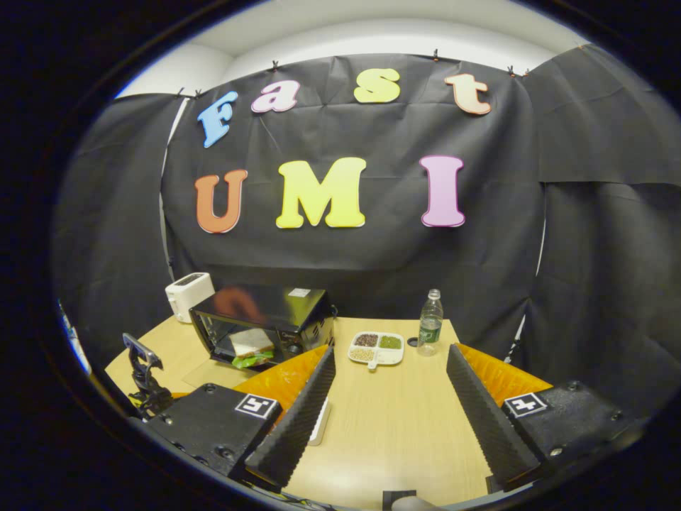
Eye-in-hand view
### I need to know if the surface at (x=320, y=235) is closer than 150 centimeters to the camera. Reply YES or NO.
YES.

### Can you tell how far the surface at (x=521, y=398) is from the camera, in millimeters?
51 millimeters.

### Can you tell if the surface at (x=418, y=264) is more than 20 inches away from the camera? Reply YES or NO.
YES.

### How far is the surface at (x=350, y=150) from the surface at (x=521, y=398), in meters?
0.876 meters.

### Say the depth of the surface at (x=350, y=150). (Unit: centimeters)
76.5 centimeters.

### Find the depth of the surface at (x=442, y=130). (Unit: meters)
0.670 meters.

